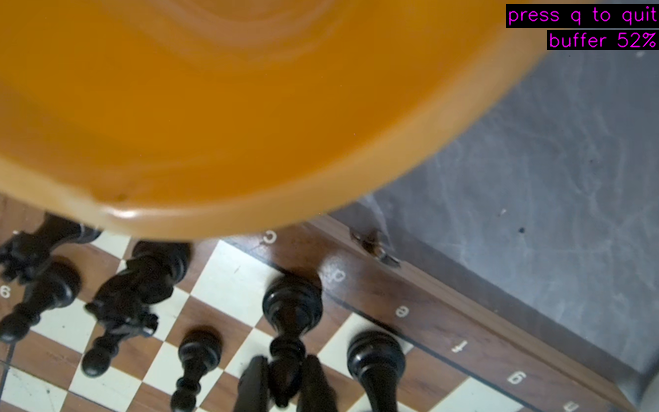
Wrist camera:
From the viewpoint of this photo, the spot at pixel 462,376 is thirteen centimetres away.
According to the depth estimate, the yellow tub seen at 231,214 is four centimetres from the camera.
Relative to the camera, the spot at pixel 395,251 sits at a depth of thirteen centimetres.
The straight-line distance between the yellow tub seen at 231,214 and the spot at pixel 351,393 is twelve centimetres.
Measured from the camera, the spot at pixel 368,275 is eleven centimetres away.
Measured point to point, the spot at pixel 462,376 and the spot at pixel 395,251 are five centimetres apart.
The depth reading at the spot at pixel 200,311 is twelve centimetres.
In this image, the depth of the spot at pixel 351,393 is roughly fourteen centimetres.
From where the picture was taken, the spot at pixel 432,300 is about twelve centimetres away.
